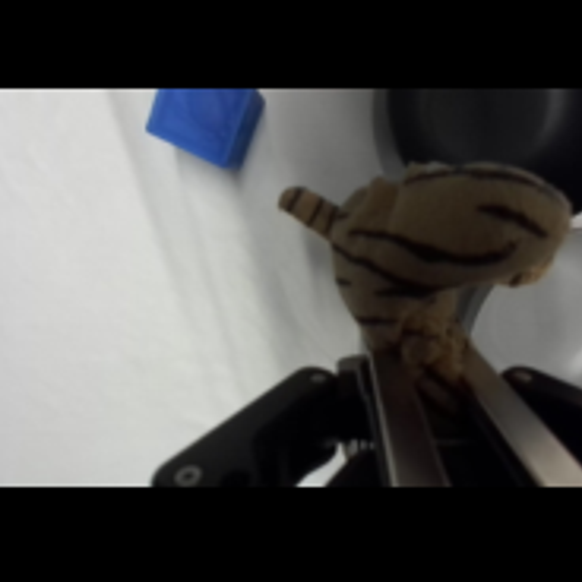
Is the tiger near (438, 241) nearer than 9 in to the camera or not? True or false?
true
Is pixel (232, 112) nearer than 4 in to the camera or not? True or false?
false
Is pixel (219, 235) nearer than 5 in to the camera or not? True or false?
false
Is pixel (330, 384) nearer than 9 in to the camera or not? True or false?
true
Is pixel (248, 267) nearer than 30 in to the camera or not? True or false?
true
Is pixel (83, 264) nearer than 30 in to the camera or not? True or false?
true
